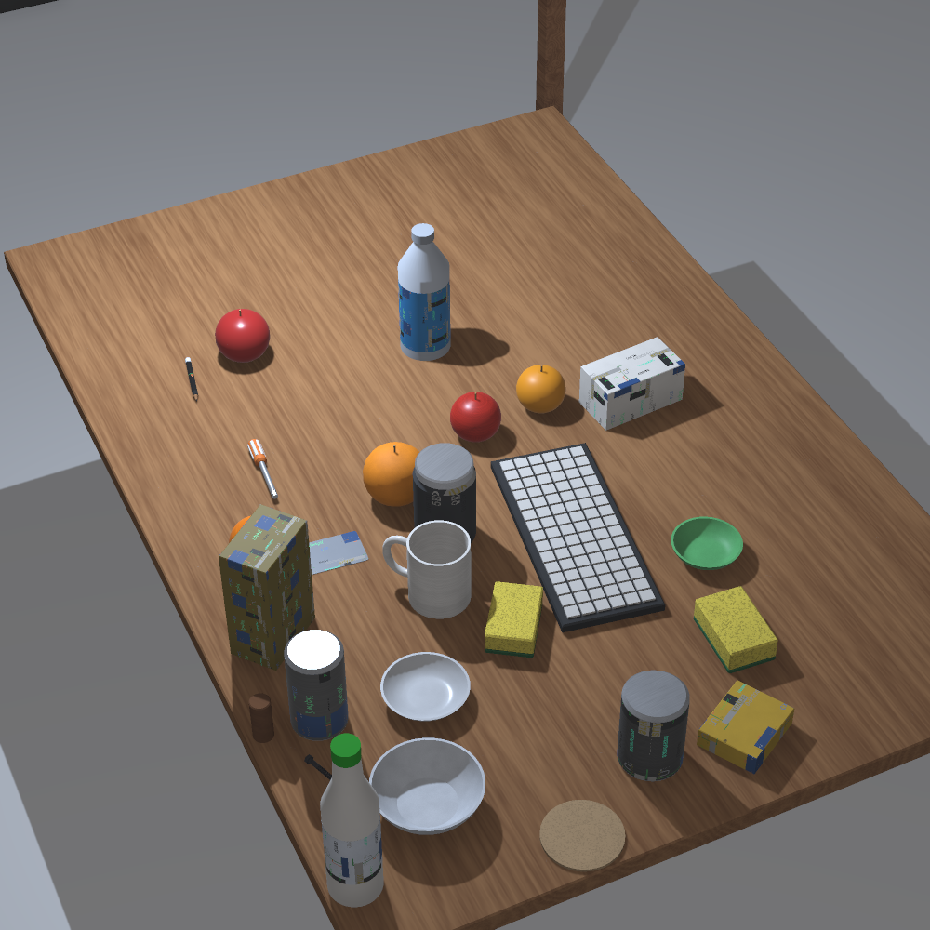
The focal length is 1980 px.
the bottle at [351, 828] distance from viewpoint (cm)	199
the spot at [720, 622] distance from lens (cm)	233
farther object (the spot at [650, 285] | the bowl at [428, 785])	spot at [650, 285]
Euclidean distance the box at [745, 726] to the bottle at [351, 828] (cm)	49
